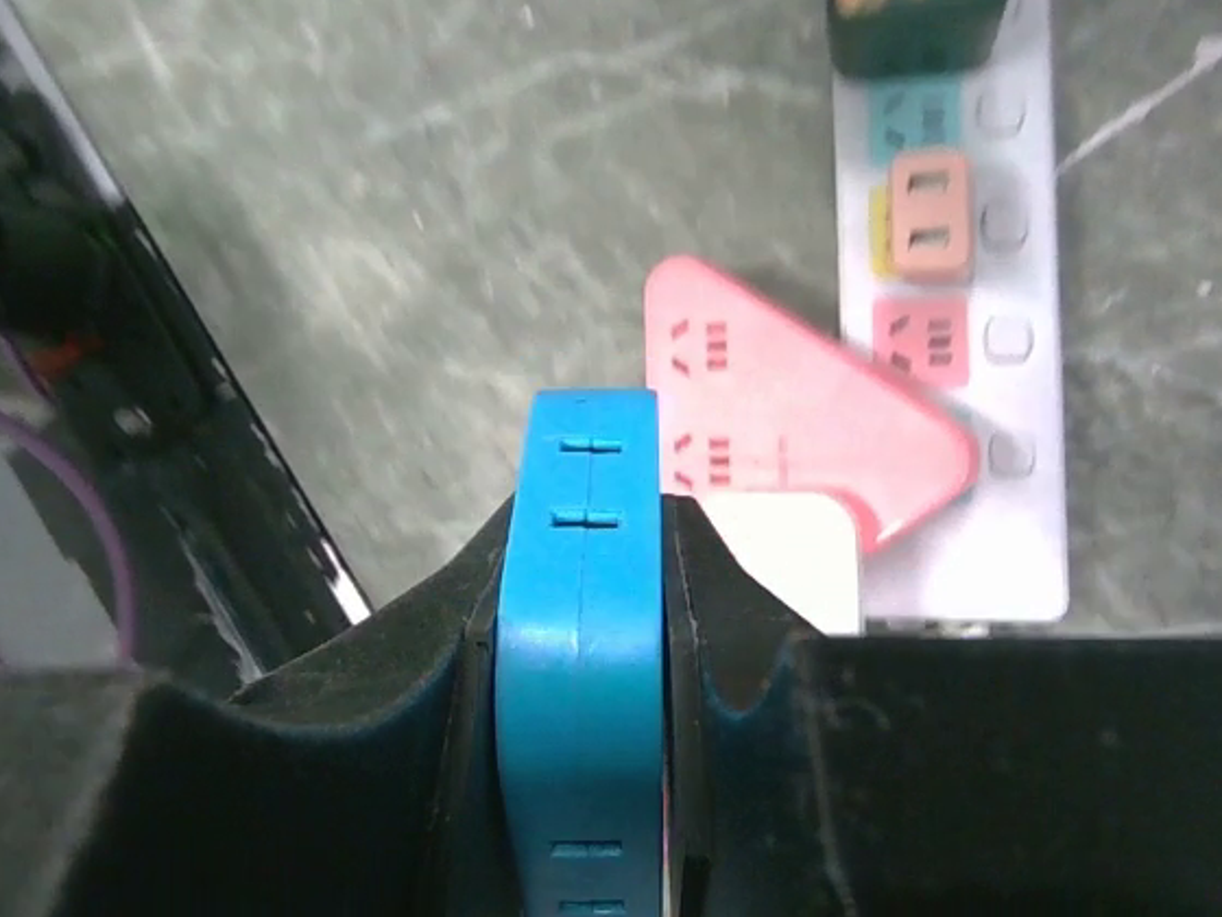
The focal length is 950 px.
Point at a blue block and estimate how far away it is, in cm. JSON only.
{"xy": [579, 669], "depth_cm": 9.3}
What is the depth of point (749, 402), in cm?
34.0
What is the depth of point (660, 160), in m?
0.407
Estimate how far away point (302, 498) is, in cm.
44.2
